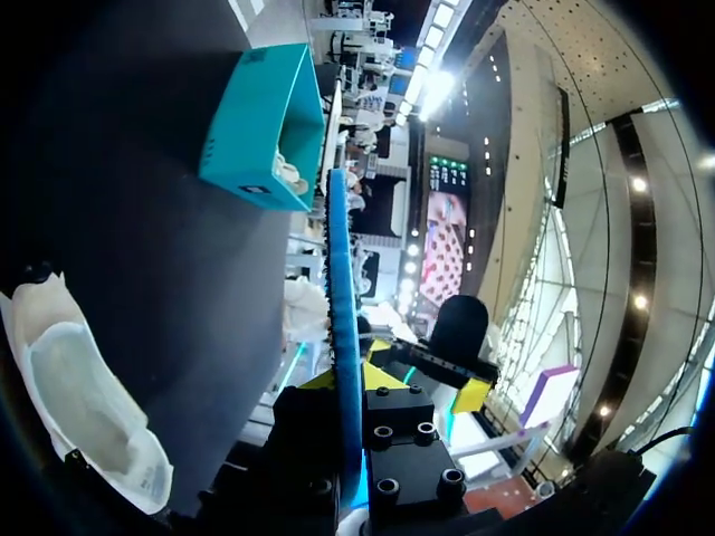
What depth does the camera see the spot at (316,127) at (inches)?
The distance between the lens and the spot at (316,127) is 25.1 in.

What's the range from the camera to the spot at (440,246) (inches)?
The spot at (440,246) appears at a camera distance of 255.1 in.

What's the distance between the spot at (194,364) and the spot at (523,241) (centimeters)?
The distance from the spot at (194,364) to the spot at (523,241) is 599.7 cm.

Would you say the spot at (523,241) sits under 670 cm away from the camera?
Yes.

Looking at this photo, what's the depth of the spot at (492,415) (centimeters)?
The spot at (492,415) lies at roughly 371.3 cm from the camera.

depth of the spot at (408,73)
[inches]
The spot at (408,73) lies at roughly 175.5 in from the camera.

